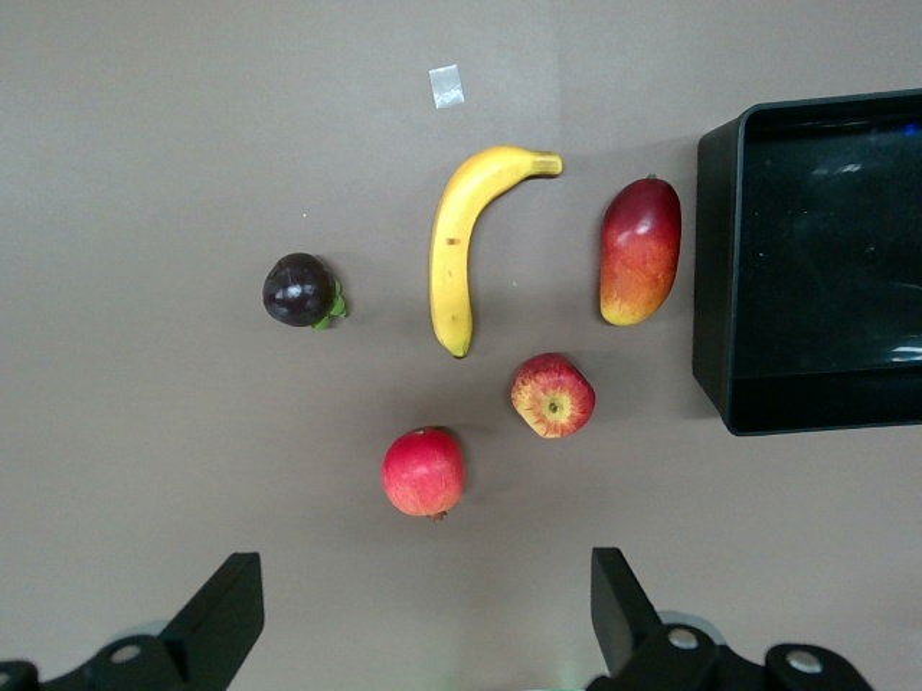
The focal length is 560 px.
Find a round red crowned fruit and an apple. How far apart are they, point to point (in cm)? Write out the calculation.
Round red crowned fruit: at (424, 464), depth ≈ 49.2 cm
Apple: at (552, 395), depth ≈ 46.5 cm
Gap in the image plane ≈ 12.5 cm
Depth gap = 49.2 − 46.5 = 2.7 cm
Total distance = √(gap in the image plane² + depth gap²) = √(12.5² + 2.7²) = 12.8 cm
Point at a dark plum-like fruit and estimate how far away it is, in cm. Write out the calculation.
Pixel: (298, 288)
Opposite edges: (269, 272), (331, 310)
Span in the image = √((331 − 269)² + (310 − 272)²) = 73 px
Actual span ≈ 5.8 cm
Distance from the camera = focal length × actual span ÷ span in the image = 560 × 5.8 ÷ 73 = 44.5 cm
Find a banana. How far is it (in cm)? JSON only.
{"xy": [497, 169], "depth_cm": 44.1}
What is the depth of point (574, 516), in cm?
56.8
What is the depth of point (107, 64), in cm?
45.6
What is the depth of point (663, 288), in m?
0.45
